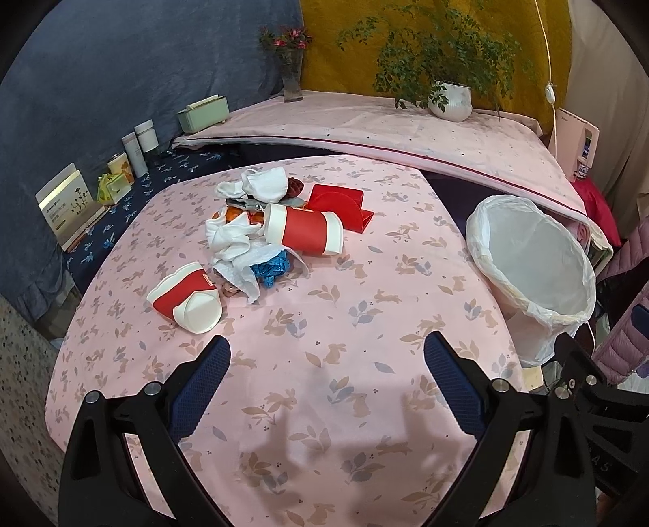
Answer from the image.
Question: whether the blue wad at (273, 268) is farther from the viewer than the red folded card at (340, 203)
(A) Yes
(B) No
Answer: B

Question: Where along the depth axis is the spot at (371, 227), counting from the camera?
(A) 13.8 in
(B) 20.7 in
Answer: A

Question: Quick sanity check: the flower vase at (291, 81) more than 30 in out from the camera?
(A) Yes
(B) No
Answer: A

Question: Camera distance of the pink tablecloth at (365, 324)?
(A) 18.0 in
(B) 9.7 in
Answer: B

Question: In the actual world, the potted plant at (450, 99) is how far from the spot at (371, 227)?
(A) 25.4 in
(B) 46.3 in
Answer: A

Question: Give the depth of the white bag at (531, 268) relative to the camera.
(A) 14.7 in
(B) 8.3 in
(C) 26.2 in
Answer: A

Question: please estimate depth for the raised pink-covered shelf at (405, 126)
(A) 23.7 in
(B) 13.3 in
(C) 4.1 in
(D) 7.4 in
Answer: A

